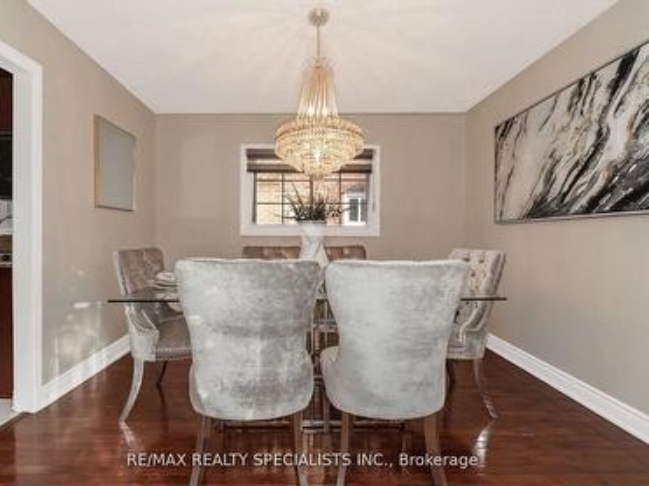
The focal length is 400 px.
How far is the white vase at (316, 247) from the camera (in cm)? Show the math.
Endpoints: (321, 222), (321, 267)
Real size ≈ 29.5 cm
Size in pixels = 267 - 222 = 45 px
Depth = focal length * real size / size in pixels = 400 * 29.5 / 45 = 262.2 cm
